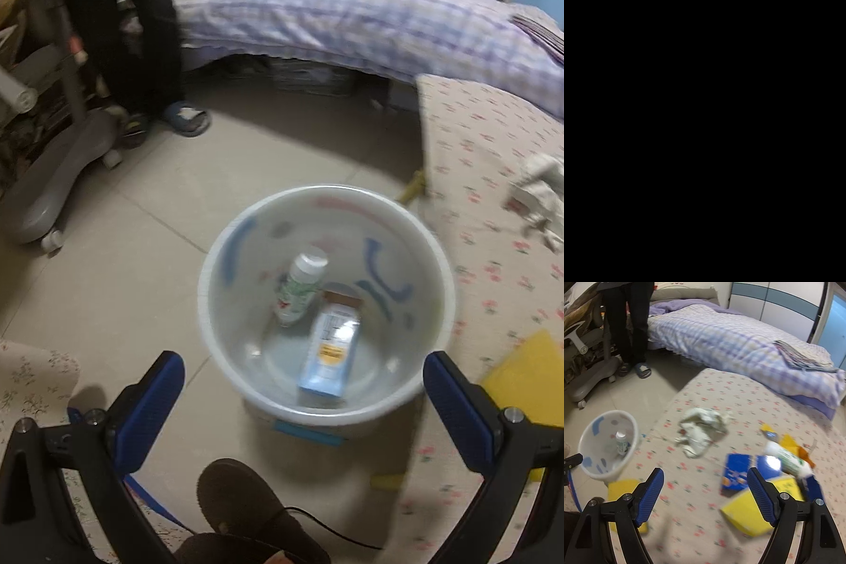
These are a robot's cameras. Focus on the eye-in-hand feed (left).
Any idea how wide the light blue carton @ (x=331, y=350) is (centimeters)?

Roughly 4.9 cm.

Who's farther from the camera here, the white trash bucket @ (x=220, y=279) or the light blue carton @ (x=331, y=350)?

The light blue carton.

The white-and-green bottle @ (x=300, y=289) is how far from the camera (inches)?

Approximately 12.2 in.

